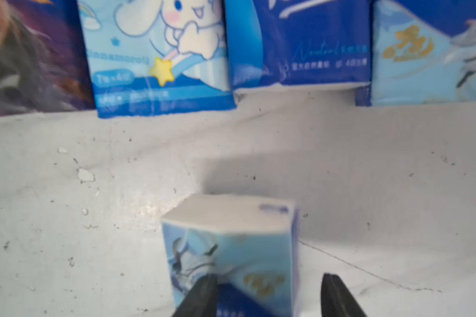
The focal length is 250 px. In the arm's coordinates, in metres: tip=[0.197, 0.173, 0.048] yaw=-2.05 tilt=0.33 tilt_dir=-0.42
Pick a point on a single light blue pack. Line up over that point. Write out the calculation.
Single light blue pack: pixel (230, 248)
Going straight down, the gripper lands at: (271, 289)
Error right in the picture ~ -0.015 m
Error up in the picture ~ 0.017 m
Picture right, in the arm's axes = (cos(yaw), sin(yaw)) = (cos(-2.05), sin(-2.05)) = (-0.461, -0.887)
Picture up, in the arm's axes = (-sin(yaw), cos(yaw)) = (0.887, -0.461)
Move = error right * picture right + error up * picture up = -0.015 * (-0.461, -0.887) + 0.017 * (0.887, -0.461) = (0.022, 0.005) m
Target = tip + move = (0.197, 0.173) + (0.022, 0.005) = (0.219, 0.178) m
Distance to move = sqrt(0.022**2 + 0.005**2) = 0.023 m
Lined up before moving (within 0.02 m)? 0.023 >= 0.02, so no
